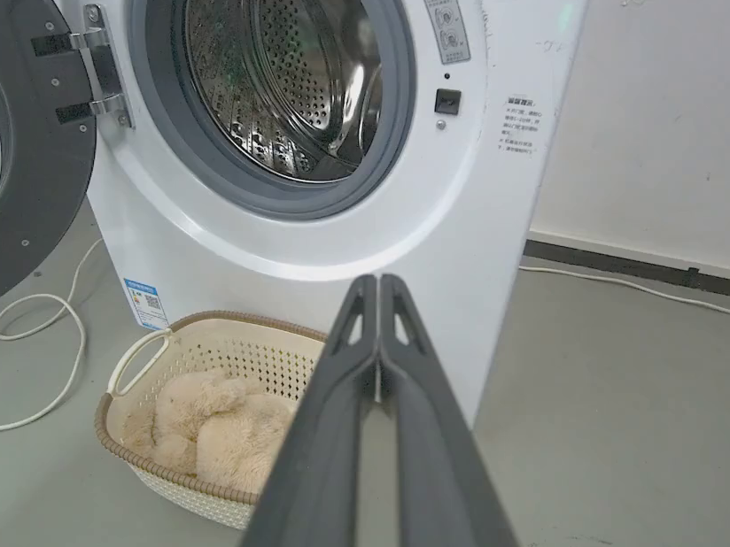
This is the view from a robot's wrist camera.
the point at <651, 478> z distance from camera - 0.599 m
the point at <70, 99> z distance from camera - 0.475 m
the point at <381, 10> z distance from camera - 0.364 m
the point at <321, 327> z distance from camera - 0.599 m
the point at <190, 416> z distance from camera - 0.545 m
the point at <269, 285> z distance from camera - 0.589 m
